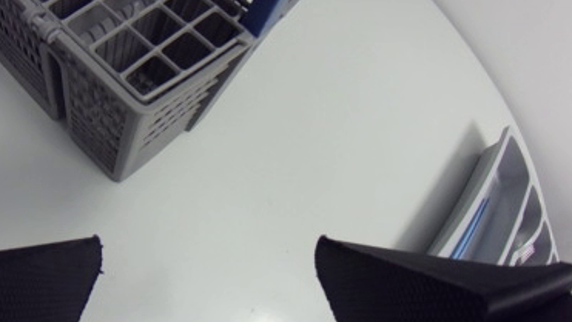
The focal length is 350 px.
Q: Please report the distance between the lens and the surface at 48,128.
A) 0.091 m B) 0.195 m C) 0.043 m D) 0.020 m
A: B)
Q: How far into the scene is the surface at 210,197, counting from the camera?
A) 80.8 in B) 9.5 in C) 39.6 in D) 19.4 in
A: B)
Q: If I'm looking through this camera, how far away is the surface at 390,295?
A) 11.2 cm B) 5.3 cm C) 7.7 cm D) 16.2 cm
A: C)
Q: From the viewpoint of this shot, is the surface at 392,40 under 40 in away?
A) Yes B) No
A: A)
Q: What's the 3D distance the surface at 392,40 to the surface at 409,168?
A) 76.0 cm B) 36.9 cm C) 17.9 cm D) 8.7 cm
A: C)
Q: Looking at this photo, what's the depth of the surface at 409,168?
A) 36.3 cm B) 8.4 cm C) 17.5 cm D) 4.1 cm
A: A)
